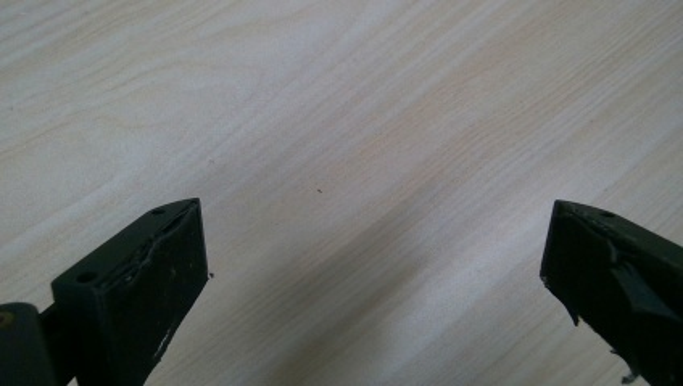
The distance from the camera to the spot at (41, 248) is 12.9 centimeters.
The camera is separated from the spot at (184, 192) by 13.7 centimeters.
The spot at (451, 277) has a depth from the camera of 14.1 centimeters.
